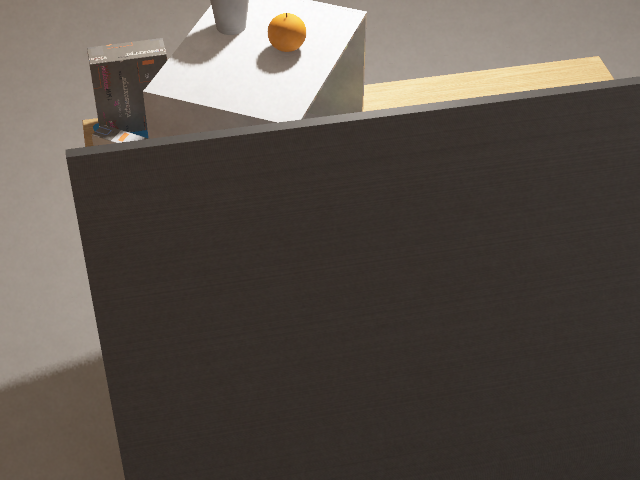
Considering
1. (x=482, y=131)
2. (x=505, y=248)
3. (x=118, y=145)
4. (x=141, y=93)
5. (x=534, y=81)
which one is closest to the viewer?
(x=118, y=145)

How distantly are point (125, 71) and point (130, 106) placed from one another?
0.10 metres

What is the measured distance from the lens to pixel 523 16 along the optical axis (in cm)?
438.5

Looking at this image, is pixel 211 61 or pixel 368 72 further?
pixel 368 72

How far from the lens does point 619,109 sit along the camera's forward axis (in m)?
2.05

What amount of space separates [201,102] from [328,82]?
463mm

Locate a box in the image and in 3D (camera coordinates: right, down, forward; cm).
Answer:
(124, 81), at (-42.8, -34.7, 262.3)

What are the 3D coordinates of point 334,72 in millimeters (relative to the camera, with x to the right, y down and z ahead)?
(32, -371, 2660)

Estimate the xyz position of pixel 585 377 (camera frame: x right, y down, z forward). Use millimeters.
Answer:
(567, 294, 2562)

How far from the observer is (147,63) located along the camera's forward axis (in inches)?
102.59

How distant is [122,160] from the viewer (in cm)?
190.1

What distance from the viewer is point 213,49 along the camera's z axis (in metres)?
2.43

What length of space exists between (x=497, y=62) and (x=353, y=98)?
63.37 inches

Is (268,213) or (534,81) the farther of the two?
(534,81)

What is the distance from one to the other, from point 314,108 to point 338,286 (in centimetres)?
66.8

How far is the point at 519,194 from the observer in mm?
2141

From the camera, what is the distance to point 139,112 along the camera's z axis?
268.9cm

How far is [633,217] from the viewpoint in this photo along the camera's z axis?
88.46 inches
